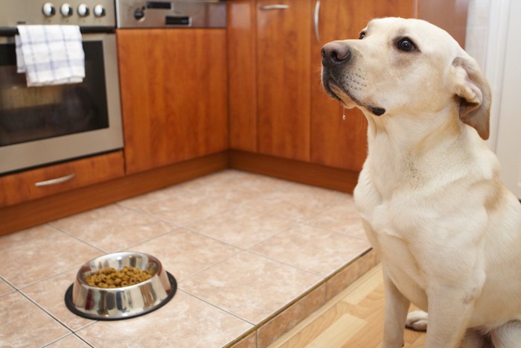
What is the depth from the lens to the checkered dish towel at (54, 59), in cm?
235.4
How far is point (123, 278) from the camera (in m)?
1.902
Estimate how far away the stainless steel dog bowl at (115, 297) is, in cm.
181.2
